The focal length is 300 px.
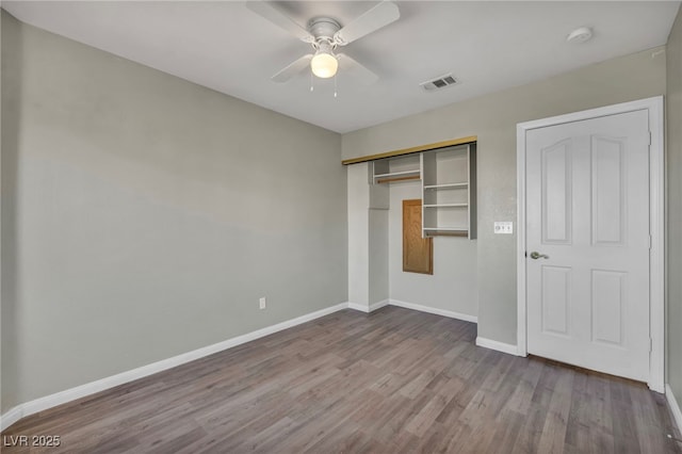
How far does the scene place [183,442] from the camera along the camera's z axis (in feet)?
5.90

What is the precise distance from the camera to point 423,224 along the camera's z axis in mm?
3879

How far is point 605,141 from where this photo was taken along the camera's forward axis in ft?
8.19

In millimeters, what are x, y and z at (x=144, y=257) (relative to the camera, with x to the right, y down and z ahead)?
(-1676, 259, 2535)

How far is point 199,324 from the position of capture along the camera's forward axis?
288 centimetres

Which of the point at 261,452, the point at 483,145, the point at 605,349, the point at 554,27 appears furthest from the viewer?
the point at 483,145

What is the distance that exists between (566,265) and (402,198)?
227 cm

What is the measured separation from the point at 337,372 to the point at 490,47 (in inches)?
115

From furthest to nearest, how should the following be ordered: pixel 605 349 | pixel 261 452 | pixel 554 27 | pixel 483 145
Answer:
pixel 483 145, pixel 605 349, pixel 554 27, pixel 261 452

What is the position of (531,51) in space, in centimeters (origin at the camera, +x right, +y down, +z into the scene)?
(149, -137, 232)

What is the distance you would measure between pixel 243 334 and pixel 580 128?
3794 mm

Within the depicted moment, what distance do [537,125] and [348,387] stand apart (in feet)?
9.44

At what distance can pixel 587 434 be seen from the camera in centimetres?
184

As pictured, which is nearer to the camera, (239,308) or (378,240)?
(239,308)

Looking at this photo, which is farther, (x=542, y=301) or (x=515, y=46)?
(x=542, y=301)

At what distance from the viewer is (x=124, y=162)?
2.42 meters

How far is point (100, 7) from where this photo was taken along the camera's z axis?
1870 mm

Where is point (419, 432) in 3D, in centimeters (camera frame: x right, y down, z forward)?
(49, 129, 187)

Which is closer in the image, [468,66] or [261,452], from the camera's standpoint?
[261,452]

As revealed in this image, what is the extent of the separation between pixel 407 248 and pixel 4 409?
414 centimetres

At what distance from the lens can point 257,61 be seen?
2.45 meters

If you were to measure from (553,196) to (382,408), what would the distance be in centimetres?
237

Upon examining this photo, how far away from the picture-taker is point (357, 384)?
243 cm
